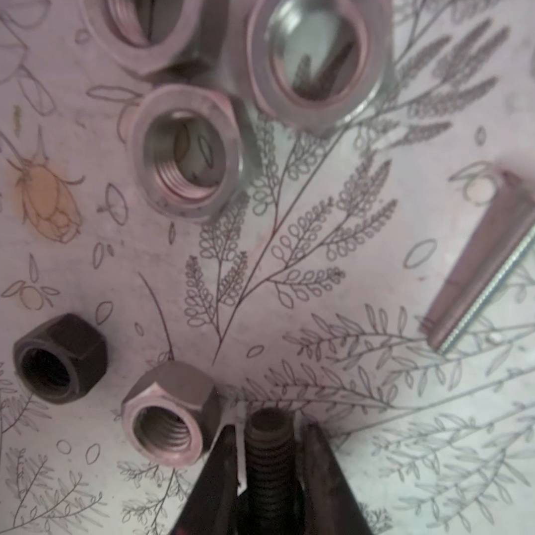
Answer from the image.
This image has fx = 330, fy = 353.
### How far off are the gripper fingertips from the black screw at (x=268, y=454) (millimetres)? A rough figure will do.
18 millimeters.

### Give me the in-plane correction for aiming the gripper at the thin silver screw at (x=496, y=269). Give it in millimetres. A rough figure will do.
Right 45 millimeters and up 53 millimeters.

